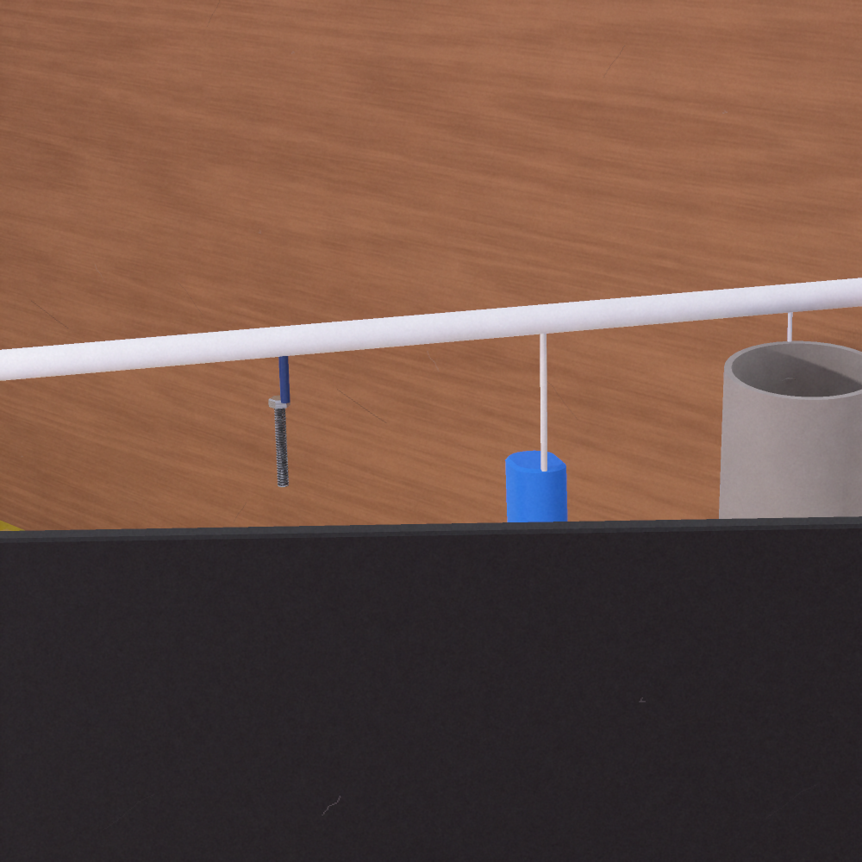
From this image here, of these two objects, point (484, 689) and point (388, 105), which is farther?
point (388, 105)

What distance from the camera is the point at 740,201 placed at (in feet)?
4.079

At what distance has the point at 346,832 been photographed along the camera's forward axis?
0.669 m

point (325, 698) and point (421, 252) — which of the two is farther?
point (421, 252)

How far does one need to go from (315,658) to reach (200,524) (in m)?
1.043

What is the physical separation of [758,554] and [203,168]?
1.001 meters

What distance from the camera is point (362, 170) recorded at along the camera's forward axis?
146.3 cm

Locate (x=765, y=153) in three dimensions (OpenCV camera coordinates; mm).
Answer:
(182, -150, 1223)

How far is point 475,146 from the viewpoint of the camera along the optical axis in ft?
4.538

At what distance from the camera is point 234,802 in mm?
667

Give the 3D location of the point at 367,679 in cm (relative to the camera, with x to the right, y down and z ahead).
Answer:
(-1.8, 7.2, 65.4)

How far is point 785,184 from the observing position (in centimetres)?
121.8

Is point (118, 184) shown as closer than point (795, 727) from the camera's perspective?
No

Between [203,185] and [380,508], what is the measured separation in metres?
0.265

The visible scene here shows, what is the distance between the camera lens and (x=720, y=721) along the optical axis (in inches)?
25.86

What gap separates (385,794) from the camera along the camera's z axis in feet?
2.182

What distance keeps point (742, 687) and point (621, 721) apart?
37mm
